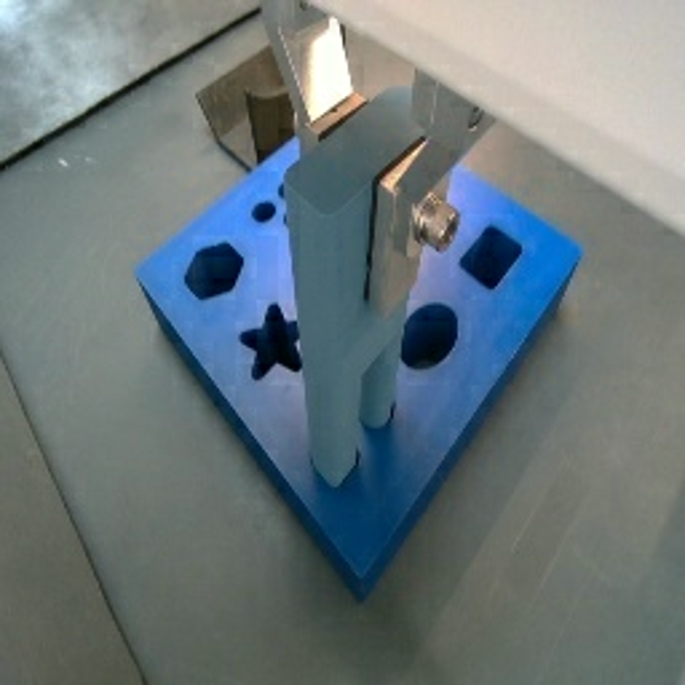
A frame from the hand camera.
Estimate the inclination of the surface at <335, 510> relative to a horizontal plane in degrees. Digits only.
1
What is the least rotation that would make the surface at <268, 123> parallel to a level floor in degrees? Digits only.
90
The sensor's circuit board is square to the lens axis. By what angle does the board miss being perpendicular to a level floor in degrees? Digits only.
54
